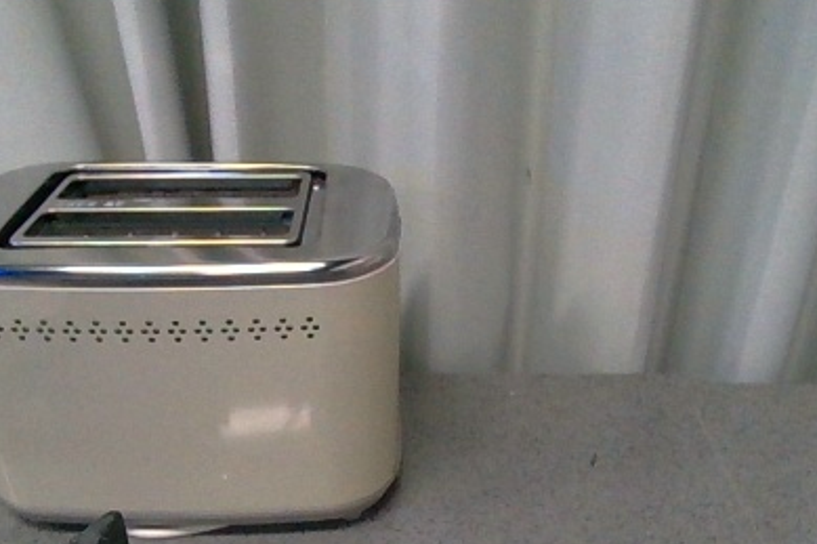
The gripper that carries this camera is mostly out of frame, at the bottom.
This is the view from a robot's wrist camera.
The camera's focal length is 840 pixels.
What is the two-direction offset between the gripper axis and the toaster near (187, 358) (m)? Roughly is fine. left: 0.11, down: 0.15
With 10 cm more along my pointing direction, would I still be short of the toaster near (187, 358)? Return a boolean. True
